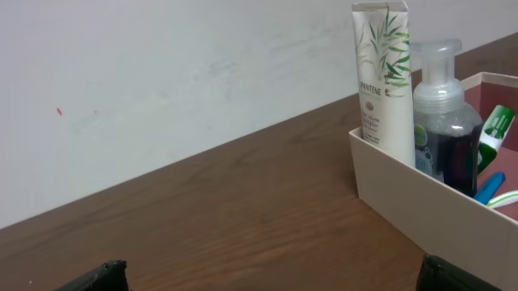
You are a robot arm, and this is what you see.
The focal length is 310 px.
Question: Sideways, where's the bottle located at (448,123) compared to the fingertips?
Answer: 162 millimetres to the right

Question: depth from camera for the bottle located at (448,123)
Answer: 268 millimetres

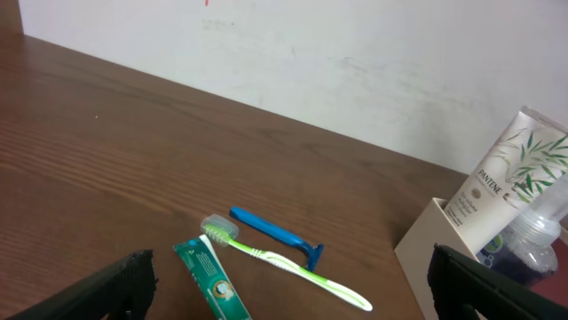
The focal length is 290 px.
Question: Sideways, where's the toothbrush located at (217,235) compared to the fingertips?
Answer: 69 millimetres to the left

Question: depth from camera for the blue razor
Answer: 329 millimetres

